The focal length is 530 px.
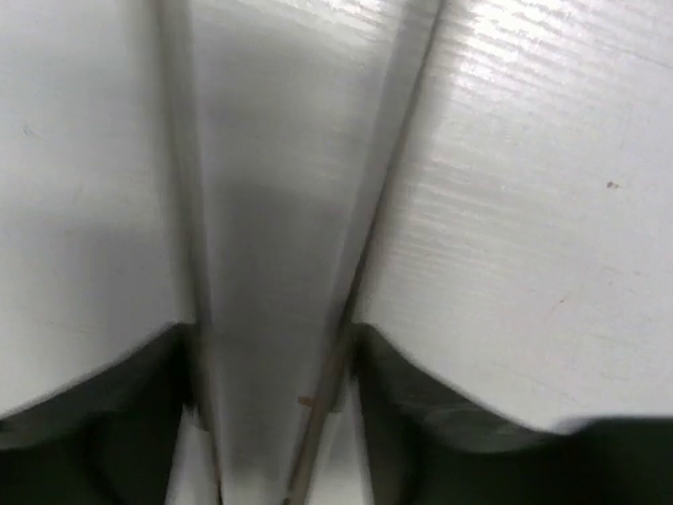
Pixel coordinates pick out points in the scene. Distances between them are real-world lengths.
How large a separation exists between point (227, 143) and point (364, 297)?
0.055 metres

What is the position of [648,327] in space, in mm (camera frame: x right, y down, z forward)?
(89, 21, 156)

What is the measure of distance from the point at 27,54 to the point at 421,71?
0.091 metres

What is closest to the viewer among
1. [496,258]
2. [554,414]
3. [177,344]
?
[177,344]

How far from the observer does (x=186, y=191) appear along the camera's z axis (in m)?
0.131

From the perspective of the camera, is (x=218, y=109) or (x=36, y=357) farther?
(x=36, y=357)

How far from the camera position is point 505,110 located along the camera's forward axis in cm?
13.1

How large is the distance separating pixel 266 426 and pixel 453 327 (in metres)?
0.064

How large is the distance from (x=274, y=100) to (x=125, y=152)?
1.53 inches

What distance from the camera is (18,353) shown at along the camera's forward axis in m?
0.145

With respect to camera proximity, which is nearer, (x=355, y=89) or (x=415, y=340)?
(x=355, y=89)

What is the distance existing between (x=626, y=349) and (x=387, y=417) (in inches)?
4.03

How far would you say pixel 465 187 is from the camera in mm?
137

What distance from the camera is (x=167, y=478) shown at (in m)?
0.111

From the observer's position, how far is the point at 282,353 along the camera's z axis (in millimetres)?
151

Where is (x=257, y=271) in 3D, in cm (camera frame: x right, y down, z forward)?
(-2.1, 0.5, 14.1)

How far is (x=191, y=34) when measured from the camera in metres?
0.118

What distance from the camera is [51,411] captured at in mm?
78

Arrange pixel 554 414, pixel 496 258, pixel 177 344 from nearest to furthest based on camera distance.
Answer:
pixel 177 344 < pixel 496 258 < pixel 554 414

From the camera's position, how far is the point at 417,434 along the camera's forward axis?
0.244 feet

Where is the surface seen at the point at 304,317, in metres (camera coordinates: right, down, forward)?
(-0.009, 0.018, 0.147)

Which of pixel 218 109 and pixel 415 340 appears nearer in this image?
pixel 218 109

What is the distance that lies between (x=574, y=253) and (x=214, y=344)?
0.102m
